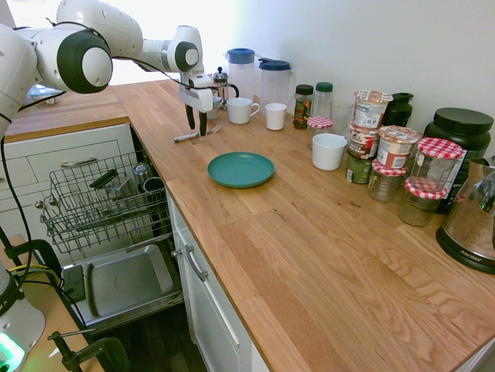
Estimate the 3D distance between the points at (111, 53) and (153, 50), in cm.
24.8
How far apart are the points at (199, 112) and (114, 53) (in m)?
0.397
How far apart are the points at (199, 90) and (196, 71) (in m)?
0.066
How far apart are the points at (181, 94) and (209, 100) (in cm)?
18.4
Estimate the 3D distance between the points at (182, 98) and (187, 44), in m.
0.254
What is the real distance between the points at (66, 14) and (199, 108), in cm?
47.7
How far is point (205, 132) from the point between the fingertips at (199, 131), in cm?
4.9
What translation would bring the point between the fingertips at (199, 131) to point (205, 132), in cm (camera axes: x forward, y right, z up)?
-3.9, 2.9, -1.0
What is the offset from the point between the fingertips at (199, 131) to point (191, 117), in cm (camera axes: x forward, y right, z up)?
0.3, -3.0, 5.3
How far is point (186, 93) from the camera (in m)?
1.059
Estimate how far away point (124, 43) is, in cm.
65.2
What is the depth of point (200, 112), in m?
1.022
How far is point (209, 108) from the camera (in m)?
0.992
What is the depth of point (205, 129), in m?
1.072
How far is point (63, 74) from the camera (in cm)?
52.0
